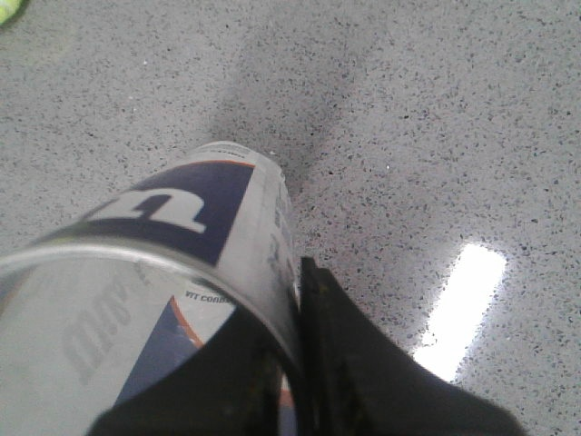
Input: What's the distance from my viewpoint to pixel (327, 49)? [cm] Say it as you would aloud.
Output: thirty centimetres
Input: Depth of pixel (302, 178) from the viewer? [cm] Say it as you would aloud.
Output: thirty centimetres
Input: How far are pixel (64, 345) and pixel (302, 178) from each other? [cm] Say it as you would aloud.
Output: nineteen centimetres
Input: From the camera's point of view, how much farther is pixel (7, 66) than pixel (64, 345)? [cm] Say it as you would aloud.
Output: twenty-two centimetres
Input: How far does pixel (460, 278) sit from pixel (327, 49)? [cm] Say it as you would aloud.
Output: seventeen centimetres
